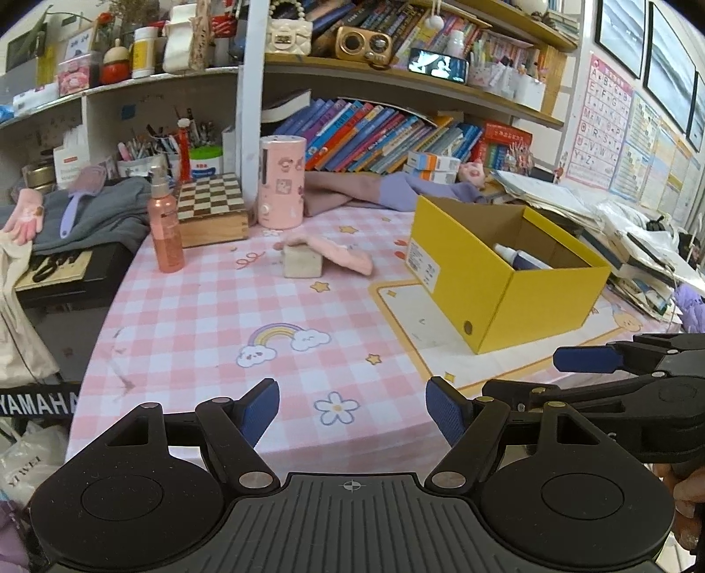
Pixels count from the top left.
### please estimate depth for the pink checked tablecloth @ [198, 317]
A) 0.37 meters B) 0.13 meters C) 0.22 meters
A

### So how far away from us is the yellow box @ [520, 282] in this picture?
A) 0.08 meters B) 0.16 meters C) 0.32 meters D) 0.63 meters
C

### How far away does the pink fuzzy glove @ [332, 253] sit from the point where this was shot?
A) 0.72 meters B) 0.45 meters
B

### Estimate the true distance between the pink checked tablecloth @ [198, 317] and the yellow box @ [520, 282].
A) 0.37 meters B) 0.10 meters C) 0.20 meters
A

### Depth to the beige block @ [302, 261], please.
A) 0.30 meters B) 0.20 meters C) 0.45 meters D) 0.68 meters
C

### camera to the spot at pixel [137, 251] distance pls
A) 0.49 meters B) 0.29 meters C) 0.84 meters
A

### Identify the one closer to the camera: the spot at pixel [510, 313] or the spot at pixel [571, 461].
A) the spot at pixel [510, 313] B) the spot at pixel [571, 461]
B

